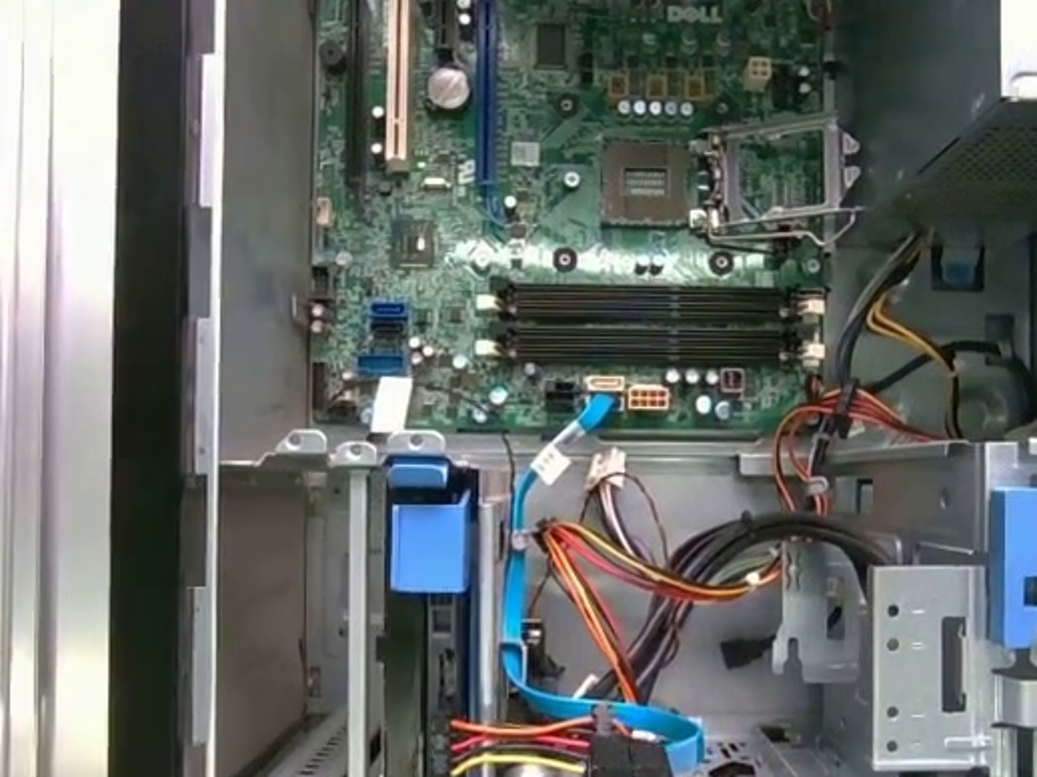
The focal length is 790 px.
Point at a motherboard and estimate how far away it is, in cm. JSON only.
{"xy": [577, 177], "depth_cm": 37.9}
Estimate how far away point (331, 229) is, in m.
0.378
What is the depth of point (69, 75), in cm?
39.6
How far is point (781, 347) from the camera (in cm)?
37.8
